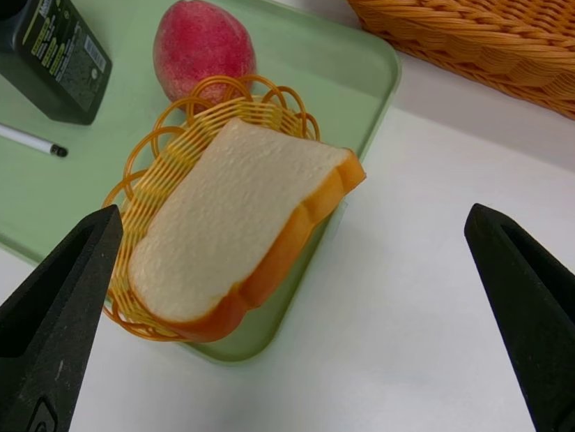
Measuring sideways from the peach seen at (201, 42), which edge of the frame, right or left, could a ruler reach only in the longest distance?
right

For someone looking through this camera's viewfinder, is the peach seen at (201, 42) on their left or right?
left

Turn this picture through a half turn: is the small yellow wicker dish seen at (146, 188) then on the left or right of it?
right

